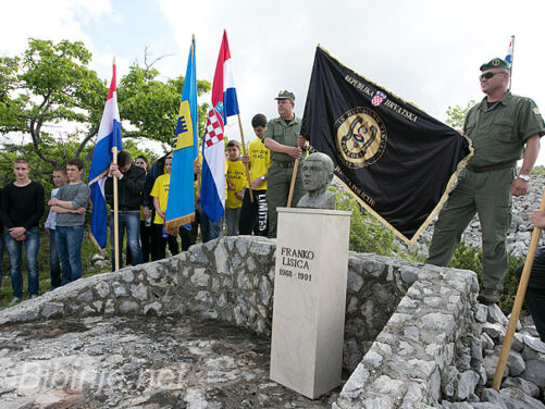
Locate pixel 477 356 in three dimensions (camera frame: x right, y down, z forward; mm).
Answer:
(1690, 1253, 2915)

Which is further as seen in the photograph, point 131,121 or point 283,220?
point 131,121

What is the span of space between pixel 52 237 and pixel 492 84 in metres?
6.75

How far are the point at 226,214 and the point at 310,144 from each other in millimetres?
2638

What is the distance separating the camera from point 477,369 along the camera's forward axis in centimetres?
283

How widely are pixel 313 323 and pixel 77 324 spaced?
3.05m

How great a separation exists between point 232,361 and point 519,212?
11.5 m

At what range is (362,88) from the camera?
4.05 metres

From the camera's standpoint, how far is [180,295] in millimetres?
4735

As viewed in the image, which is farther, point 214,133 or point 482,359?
point 214,133

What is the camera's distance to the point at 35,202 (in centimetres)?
593

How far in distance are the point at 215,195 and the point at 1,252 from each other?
3.80 metres

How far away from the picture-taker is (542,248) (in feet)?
9.47

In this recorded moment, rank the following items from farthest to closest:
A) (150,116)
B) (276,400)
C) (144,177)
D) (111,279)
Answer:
(150,116), (144,177), (111,279), (276,400)

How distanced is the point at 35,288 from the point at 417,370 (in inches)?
237

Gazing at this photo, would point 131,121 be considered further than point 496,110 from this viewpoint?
Yes

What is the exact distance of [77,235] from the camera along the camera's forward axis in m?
5.65

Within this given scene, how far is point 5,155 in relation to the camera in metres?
10.7

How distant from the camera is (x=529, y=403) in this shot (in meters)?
2.65

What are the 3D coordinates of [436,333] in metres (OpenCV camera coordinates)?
(1.12, 0.88, 2.41)

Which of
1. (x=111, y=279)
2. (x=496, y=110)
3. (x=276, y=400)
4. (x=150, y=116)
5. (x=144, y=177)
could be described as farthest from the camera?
(x=150, y=116)

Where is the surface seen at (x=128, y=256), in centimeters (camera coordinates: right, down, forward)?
(-231, 83, 592)

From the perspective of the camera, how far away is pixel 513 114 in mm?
3253
